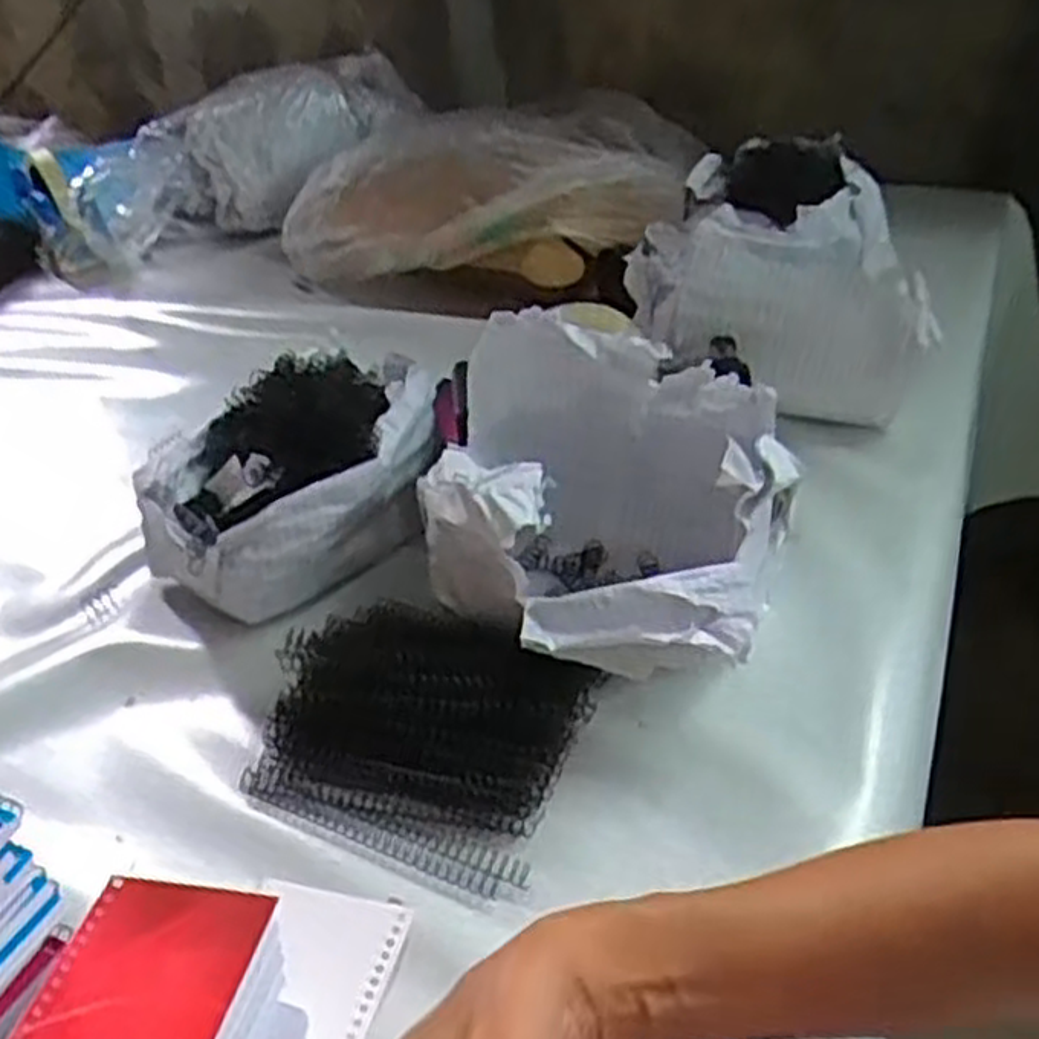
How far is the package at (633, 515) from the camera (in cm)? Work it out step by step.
Edges: (421, 478), (767, 583)
Physical size ≈ 20.7 cm
Apparent size = √((767 − 421)² + (583 − 478)²) = 362 px
Focal length ≈ 1070 px
Depth = focal length × physical size ÷ apparent size = 1070 × 20.7 ÷ 362 = 61.2 cm
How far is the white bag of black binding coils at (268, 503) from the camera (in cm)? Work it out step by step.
Edges: (156, 577), (430, 376)
Physical size ≈ 21.6 cm
Apparent size = √((430 − 156)² + (577 − 376)²) = 340 px
Depth = focal length × physical size ÷ apparent size = 1070 × 21.6 ÷ 340 = 68.0 cm
